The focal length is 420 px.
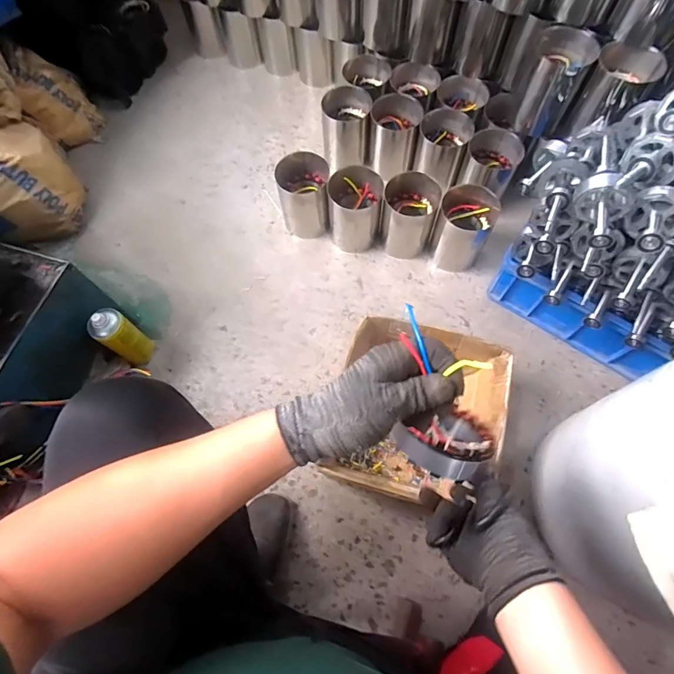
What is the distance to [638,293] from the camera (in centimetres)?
72.1

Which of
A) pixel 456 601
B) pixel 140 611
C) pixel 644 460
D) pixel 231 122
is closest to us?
pixel 140 611

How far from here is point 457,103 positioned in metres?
1.047

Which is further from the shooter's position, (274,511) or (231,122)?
(231,122)

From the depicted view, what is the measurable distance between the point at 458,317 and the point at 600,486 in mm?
476

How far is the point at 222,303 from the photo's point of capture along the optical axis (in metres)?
0.950

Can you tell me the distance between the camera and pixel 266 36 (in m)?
1.166

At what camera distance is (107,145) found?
1.130 m

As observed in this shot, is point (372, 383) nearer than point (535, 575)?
Yes

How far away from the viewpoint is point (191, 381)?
0.890 meters

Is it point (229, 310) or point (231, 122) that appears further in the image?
point (231, 122)

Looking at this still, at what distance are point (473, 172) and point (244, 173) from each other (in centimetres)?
58.0

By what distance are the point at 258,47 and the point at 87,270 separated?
80.2cm

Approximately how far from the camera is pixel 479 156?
39.55 inches

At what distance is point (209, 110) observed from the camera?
49.33 inches

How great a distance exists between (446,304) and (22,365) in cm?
82.2

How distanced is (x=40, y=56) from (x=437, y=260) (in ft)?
3.857

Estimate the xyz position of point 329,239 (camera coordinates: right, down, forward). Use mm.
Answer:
(-18, -242, 1034)

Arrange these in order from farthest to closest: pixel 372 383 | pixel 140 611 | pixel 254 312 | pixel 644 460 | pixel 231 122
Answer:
pixel 231 122 > pixel 254 312 > pixel 644 460 > pixel 140 611 > pixel 372 383

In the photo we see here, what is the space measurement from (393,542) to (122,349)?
64.6 centimetres

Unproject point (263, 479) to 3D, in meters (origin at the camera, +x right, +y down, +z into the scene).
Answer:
(-0.060, 0.116, 0.341)

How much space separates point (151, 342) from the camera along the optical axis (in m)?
0.891

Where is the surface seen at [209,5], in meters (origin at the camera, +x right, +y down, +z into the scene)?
(-0.348, -0.905, 1.138)
